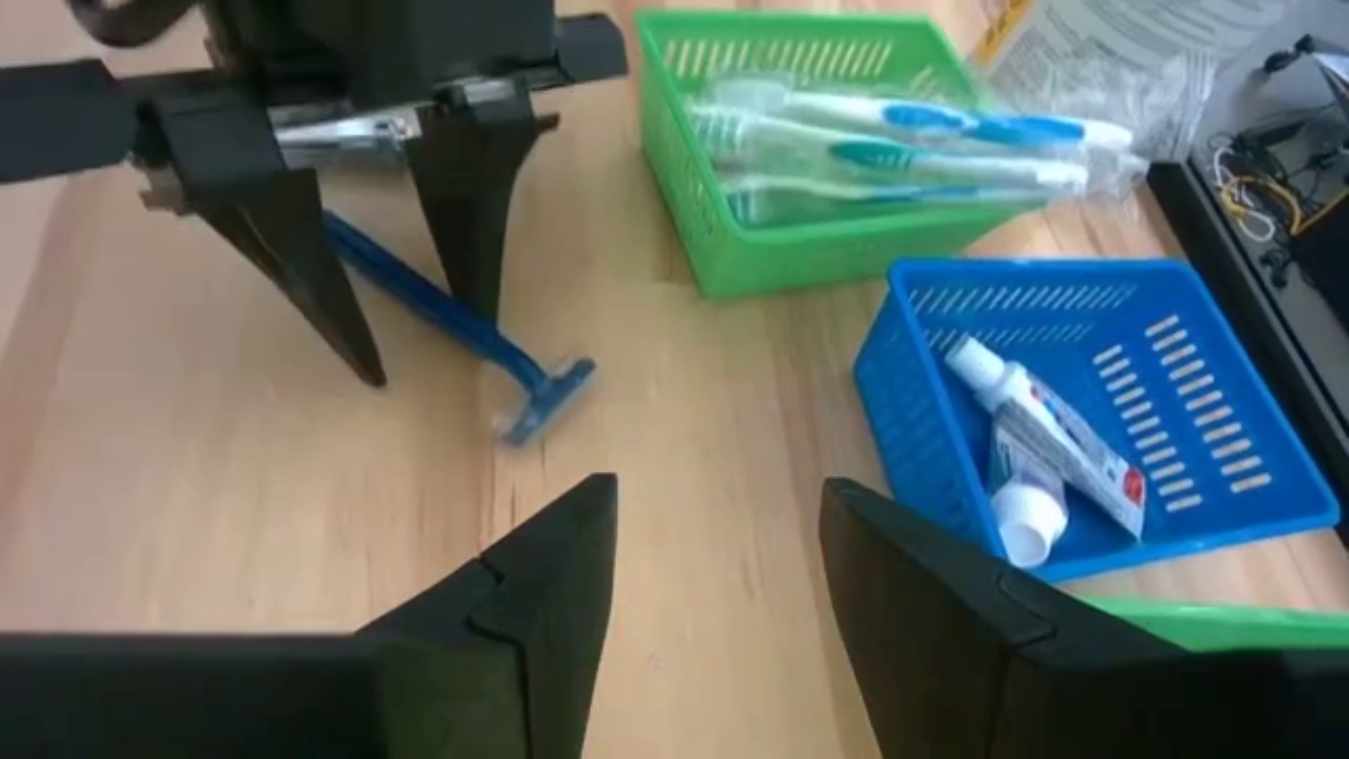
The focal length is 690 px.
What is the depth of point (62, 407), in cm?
19.8
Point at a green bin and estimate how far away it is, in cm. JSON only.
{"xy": [869, 53], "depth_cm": 31.4}
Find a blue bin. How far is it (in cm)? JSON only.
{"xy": [1111, 325], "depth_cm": 30.3}
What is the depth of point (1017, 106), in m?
0.365
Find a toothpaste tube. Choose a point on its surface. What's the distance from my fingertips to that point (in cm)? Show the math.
Where the fingertips would meet: at (735, 499), depth ≈ 10.9 cm
Toothpaste tube: at (1023, 403), depth ≈ 27.2 cm
Forward = object depth − fingertip depth = 27.2 − 10.9 = 16.3 cm
Right of the fingertips ≈ 13.1 cm
Down from the fingertips ≈ -1.0 cm
Straight-line distance = √(forward² + right² + down²) = √(16.3² + 13.1² + (-1.0)²) = 20.9 cm
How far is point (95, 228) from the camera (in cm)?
22.5
